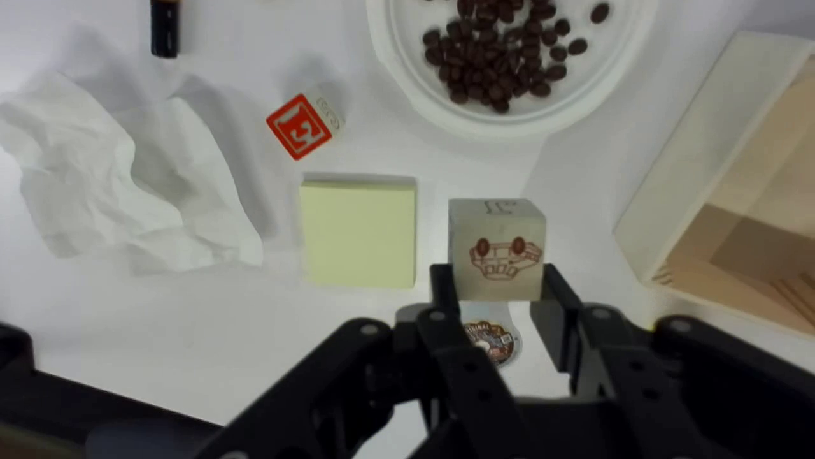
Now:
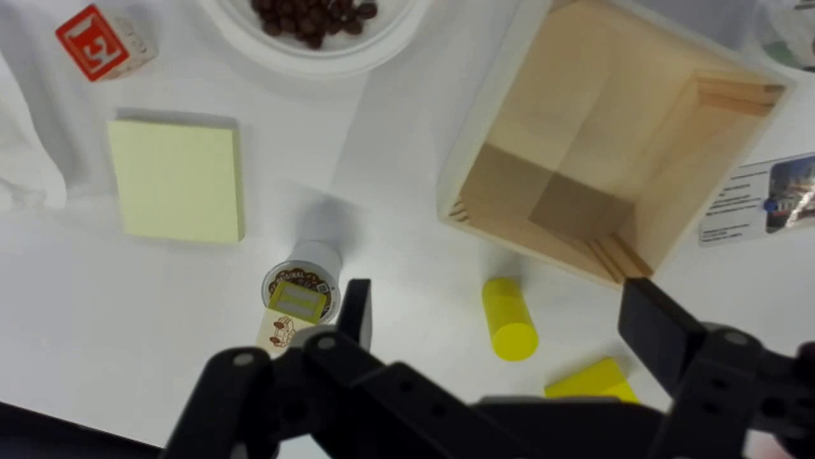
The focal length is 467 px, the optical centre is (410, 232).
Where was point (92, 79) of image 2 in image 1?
[296, 158]
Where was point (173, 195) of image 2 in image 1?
[356, 250]
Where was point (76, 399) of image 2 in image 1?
hidden
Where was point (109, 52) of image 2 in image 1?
[314, 134]
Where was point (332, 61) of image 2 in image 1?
[520, 125]
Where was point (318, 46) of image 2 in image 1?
[505, 110]
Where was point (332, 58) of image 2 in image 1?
[520, 122]
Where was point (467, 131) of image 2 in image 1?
[661, 188]
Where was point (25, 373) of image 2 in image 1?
[215, 395]
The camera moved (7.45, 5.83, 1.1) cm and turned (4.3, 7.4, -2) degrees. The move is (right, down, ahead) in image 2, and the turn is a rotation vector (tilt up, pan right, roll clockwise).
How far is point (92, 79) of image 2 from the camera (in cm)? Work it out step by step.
Match in image 1: (296, 158)
Lens distortion: small
Without the rotation = (296, 158) rotated by (-4.3, -7.4, 2) degrees = (233, 186)
Disparity in x = 233 - 92 = 141 px
Pixels from centre = 233 - 410 = -177 px
Depth = (focal length * move right - pixels from centre * move ahead) / disparity = (467 * 7.45 - (-177) * 1.1) / 141 = (3479.15 - (-194.7)) / 141 = 3673.85 / 141 = 26.1 cm
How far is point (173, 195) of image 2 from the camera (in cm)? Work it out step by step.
Match in image 1: (356, 250)
Lens distortion: small
Without the rotation = (356, 250) rotated by (-4.3, -7.4, 2) degrees = (292, 283)
Disparity in x = 292 - 173 = 119 px
Pixels from centre = 292 - 410 = -118 px
Depth = (focal length * move right - pixels from centre * move ahead) / disparity = (467 * 7.45 - (-118) * 1.1) / 119 = (3479.15 - (-129.8)) / 119 = 3608.95 / 119 = 30.3 cm
